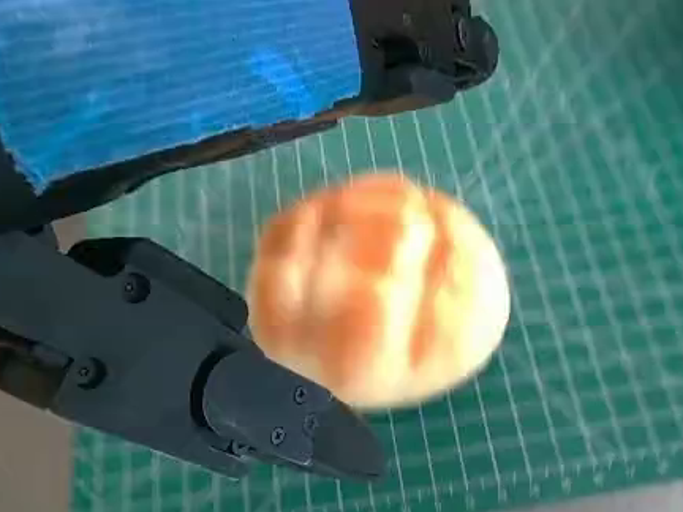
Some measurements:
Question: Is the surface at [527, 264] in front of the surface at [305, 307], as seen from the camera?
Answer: no

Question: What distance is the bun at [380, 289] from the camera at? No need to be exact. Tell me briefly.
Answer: Looks like 16 cm.

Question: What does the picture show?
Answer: A dark robot gripper, with blue tape on one part, is next to a round, golden-brown and cream bread-like item on a green gridded mat.

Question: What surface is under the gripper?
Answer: A green mat with grid lines

